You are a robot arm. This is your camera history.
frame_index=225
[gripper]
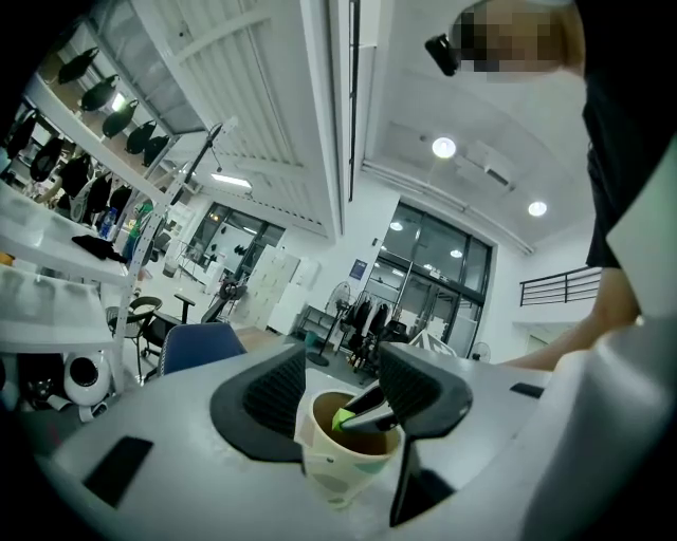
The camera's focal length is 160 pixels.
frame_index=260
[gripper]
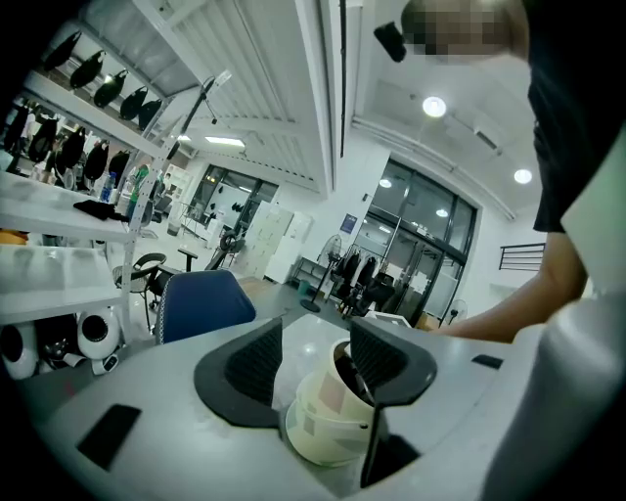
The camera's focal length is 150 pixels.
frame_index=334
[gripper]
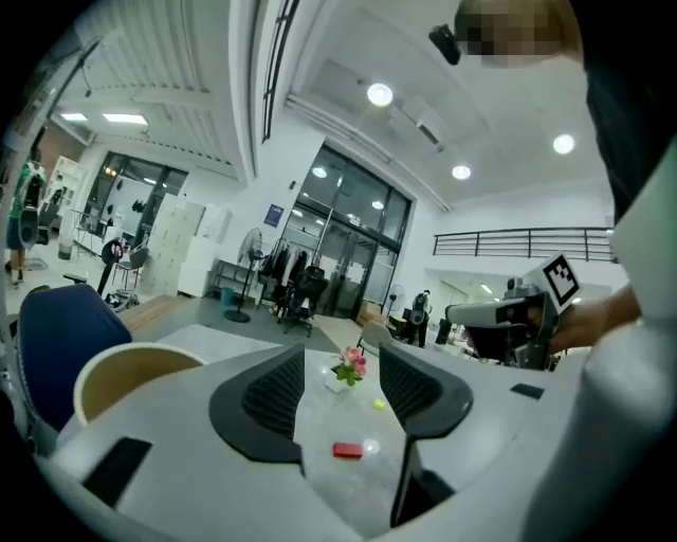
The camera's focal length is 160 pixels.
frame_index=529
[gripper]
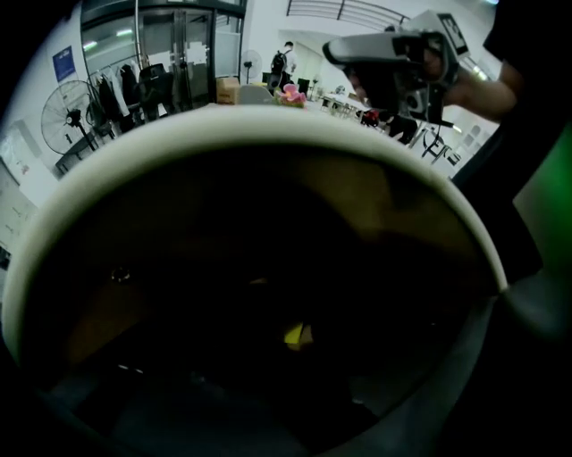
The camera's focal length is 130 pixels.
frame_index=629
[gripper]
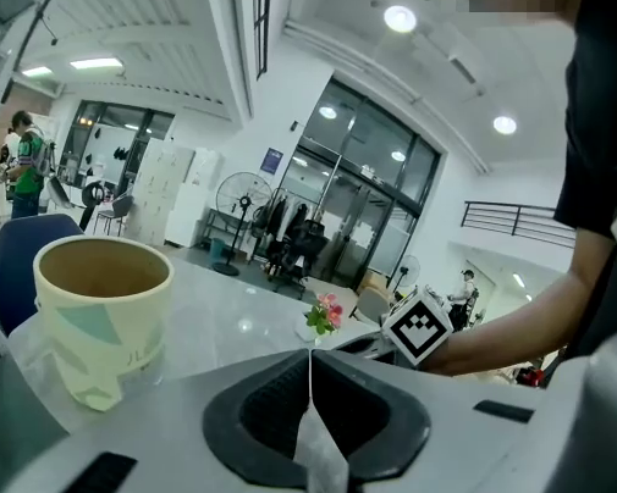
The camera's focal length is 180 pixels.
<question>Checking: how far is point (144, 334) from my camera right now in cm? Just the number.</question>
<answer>15</answer>
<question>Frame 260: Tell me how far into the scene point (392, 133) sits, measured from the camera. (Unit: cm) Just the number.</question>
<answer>313</answer>
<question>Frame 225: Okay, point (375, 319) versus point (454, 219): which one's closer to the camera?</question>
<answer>point (375, 319)</answer>
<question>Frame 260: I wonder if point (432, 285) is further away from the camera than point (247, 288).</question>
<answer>yep</answer>
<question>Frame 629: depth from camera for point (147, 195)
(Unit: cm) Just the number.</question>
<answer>251</answer>
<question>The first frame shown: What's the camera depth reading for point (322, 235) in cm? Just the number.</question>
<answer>391</answer>
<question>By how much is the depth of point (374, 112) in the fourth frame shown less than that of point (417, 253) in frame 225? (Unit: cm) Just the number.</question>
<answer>191</answer>
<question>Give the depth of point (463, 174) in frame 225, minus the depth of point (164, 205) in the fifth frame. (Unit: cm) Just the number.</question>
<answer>63</answer>
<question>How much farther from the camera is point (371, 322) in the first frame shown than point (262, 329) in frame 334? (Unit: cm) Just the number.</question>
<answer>106</answer>
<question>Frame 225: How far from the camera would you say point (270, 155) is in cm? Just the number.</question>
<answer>207</answer>
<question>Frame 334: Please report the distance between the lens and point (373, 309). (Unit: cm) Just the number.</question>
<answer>418</answer>
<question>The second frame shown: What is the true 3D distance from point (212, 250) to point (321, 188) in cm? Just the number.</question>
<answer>333</answer>
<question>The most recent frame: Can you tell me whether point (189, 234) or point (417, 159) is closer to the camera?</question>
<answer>point (189, 234)</answer>
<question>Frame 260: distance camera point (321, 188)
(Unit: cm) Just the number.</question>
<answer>328</answer>
